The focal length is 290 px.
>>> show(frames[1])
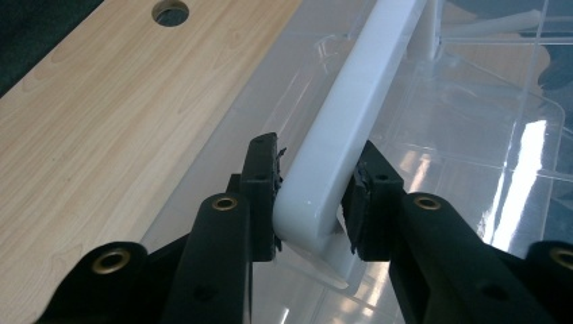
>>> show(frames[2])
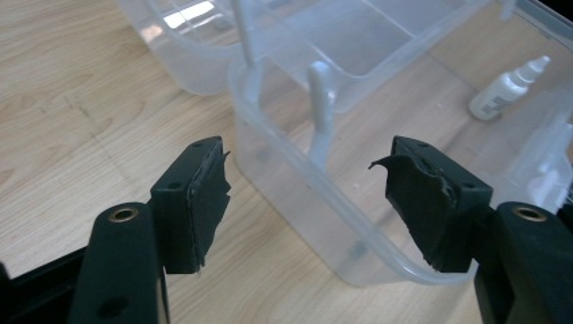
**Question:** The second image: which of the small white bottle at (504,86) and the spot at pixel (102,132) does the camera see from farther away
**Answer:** I'd go with the small white bottle at (504,86).

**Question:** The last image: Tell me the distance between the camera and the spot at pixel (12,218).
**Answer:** 0.219 m.

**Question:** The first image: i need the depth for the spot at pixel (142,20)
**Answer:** Close to 0.391 m.

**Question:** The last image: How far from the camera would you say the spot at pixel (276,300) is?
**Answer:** Looks like 0.223 m.

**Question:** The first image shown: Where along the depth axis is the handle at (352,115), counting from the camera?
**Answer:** Roughly 0.097 m.

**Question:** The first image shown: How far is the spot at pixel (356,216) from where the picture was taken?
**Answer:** It's roughly 0.087 m from the lens.

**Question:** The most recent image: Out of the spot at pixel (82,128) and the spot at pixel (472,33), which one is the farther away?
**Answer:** It's the spot at pixel (472,33).

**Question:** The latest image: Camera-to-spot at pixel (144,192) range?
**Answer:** It's roughly 0.244 m from the lens.

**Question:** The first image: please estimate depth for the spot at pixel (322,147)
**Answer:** I'd estimate 0.093 m.

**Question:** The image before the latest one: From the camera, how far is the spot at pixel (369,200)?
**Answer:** 0.082 m, roughly.

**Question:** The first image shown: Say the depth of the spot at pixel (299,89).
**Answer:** 0.379 m, roughly.

